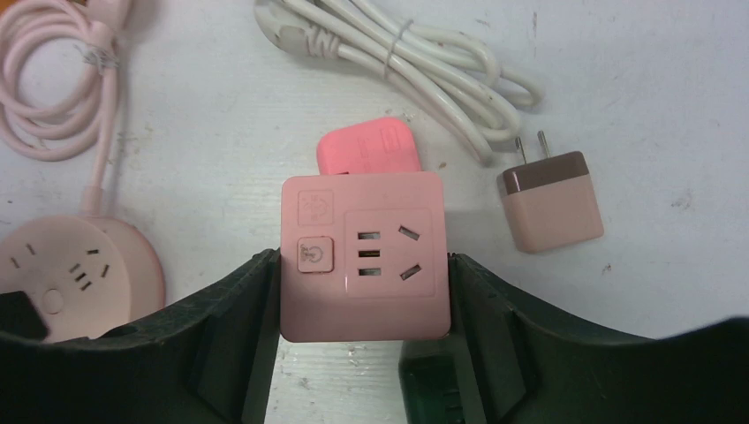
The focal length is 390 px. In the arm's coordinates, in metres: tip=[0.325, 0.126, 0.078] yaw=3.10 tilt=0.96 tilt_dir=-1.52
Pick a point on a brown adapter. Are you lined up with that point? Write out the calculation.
Brown adapter: pixel (552, 214)
Where the gripper would land if it went straight down: (363, 258)
Error right in the image ≈ 0.087 m
Error up in the image ≈ 0.021 m
Image right, in the arm's axes = (cos(yaw), sin(yaw)) = (cos(3.10), sin(3.10)) = (-0.999, 0.042)
Image up, in the arm's axes = (-sin(yaw), cos(yaw)) = (-0.042, -0.999)
Move = error right × image right + error up × image up = 0.087 × (-0.999, 0.042) + 0.021 × (-0.042, -0.999) = (-0.088, -0.017) m
New position = tip + move = (0.325, 0.126) + (-0.088, -0.017) = (0.237, 0.109) m
Distance to move = √((-0.088)² + (-0.017)²) = 0.090 m
Lined up (within 0.02 m)? 0.090 ≥ 0.02, so no
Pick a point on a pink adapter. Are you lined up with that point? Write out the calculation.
Pink adapter: pixel (365, 291)
Where the gripper would land if it went straight down: (363, 258)
Error right in the image ≈ 0.003 m
Error up in the image ≈ -0.011 m
Image right, in the arm's axes = (cos(yaw), sin(yaw)) = (cos(3.10), sin(3.10)) = (-0.999, 0.042)
Image up, in the arm's axes = (-sin(yaw), cos(yaw)) = (-0.042, -0.999)
Move = error right × image right + error up × image up = 0.003 × (-0.999, 0.042) + (-0.011) × (-0.042, -0.999) = (-0.003, 0.011) m
New position = tip + move = (0.325, 0.126) + (-0.003, 0.011) = (0.322, 0.137) m
Distance to move = √((-0.003)² + 0.011²) = 0.011 m
Lined up (within 0.02 m)? 0.011 < 0.02, so yes
